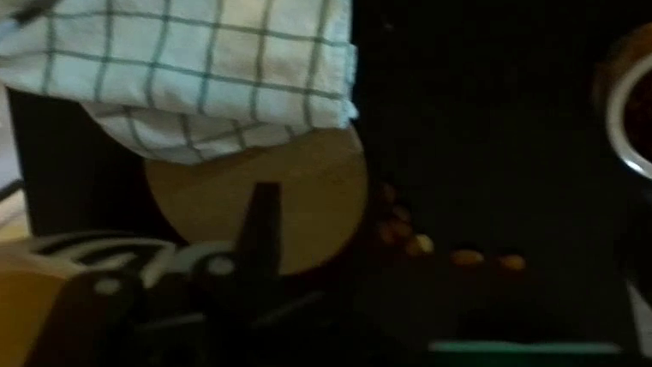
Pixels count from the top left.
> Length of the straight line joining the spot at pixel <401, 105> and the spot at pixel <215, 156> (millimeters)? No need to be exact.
~144 millimeters
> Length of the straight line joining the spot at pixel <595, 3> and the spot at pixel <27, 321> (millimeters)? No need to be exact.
~470 millimeters
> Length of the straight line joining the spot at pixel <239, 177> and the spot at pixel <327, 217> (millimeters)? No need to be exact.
~76 millimeters
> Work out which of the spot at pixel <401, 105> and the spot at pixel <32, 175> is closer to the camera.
the spot at pixel <401, 105>
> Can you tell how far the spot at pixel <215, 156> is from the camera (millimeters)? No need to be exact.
~472 millimeters
